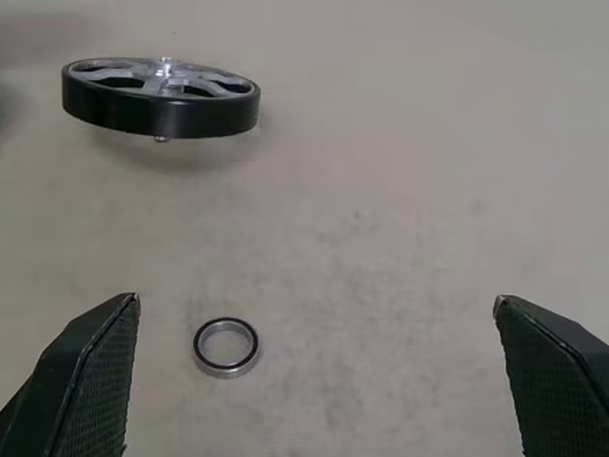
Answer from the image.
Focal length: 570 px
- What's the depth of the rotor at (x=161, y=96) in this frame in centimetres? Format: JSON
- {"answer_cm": 19.4}
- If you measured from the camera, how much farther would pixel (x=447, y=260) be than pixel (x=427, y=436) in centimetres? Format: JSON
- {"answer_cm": 4.8}
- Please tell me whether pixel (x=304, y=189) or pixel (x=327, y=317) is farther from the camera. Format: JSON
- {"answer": "pixel (x=304, y=189)"}
